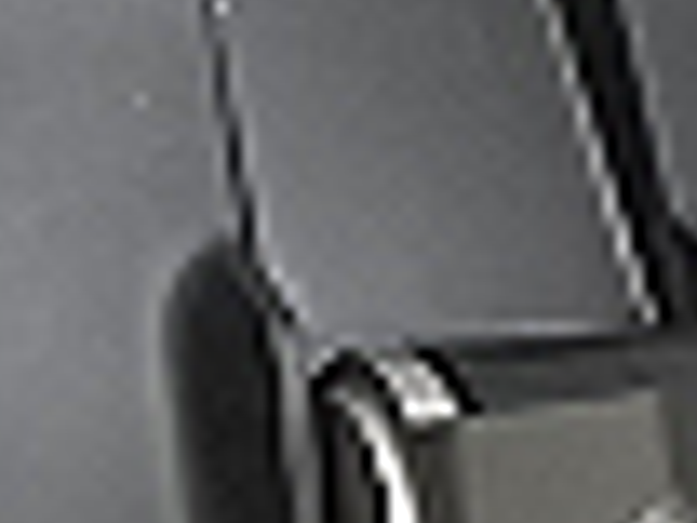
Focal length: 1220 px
Question: For this image, determine the depth of the spot at pixel (368,140). A rough figure will do.
Answer: 529 millimetres

Question: What depth would a depth sensor at the camera report for the spot at pixel (636,288)? A rough figure will do.
Answer: 540 millimetres

Question: Between the spot at pixel (207,476) and the spot at pixel (596,33), how far is it? A rough figure will do.
Answer: 291 millimetres

